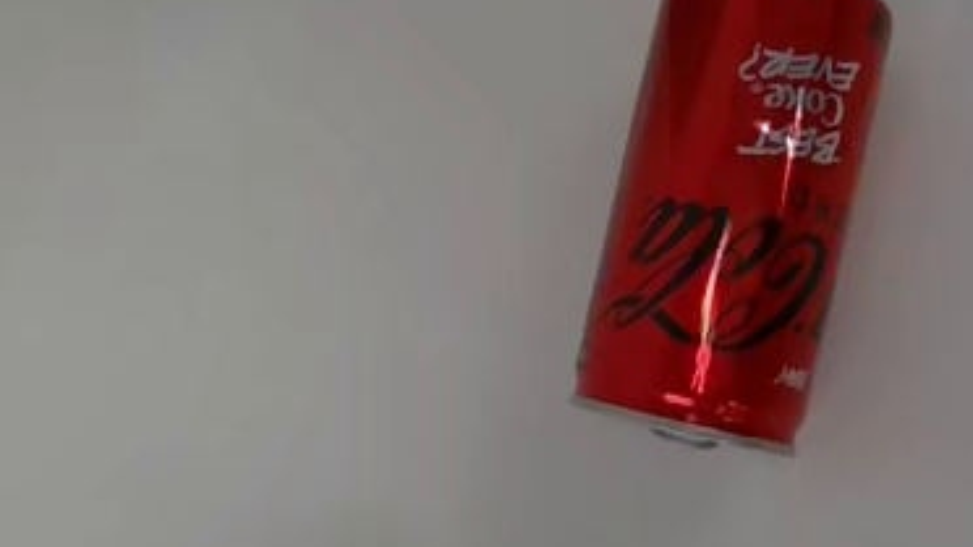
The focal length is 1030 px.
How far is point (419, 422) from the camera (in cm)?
28.8
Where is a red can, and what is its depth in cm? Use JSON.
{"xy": [738, 179], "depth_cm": 20.8}
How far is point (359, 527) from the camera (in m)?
0.291
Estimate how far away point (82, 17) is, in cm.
35.4
